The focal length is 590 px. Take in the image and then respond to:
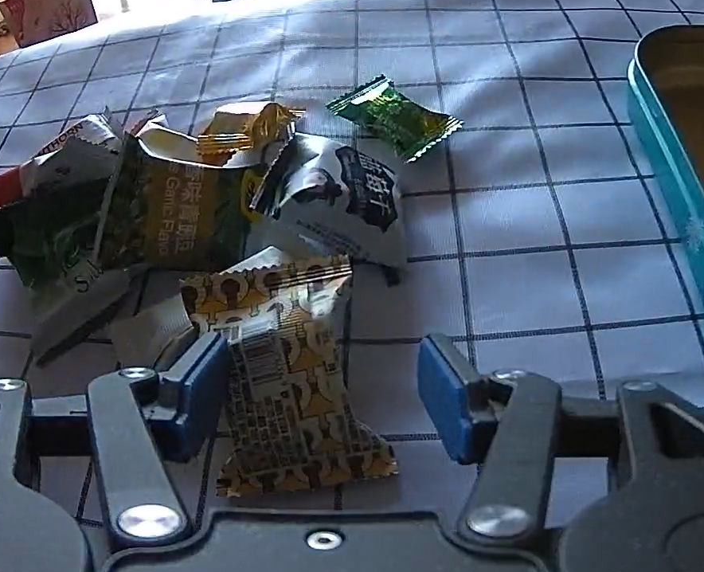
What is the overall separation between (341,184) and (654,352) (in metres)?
0.12

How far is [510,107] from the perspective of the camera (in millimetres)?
259

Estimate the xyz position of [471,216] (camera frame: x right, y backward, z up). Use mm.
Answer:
(46, -225, 26)

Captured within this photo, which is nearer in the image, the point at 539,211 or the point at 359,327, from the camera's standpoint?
the point at 359,327

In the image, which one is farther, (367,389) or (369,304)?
(369,304)

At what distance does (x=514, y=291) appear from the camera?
201 mm

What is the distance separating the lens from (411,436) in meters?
0.17

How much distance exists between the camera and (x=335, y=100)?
0.898 feet

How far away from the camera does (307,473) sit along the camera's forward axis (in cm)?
13.9

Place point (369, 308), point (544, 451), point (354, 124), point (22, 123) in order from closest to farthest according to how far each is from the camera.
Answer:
1. point (544, 451)
2. point (369, 308)
3. point (354, 124)
4. point (22, 123)

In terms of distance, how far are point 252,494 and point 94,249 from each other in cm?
10.5

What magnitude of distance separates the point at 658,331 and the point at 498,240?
6.9 cm

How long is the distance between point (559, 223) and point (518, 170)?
0.03 meters

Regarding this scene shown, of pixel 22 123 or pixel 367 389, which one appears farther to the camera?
pixel 22 123

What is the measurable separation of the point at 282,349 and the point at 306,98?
0.595 ft

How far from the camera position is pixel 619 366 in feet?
0.58

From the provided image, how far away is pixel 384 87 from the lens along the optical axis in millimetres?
257

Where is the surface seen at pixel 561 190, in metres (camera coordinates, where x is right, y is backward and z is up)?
(0.084, -0.226, 0.037)

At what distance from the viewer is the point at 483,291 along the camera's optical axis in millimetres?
203

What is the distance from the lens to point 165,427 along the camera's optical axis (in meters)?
0.09

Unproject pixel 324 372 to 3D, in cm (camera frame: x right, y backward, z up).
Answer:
(-0.6, -13.3, -1.9)

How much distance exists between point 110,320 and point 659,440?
189 millimetres

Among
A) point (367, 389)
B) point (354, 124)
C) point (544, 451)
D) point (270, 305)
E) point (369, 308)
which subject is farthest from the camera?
point (354, 124)
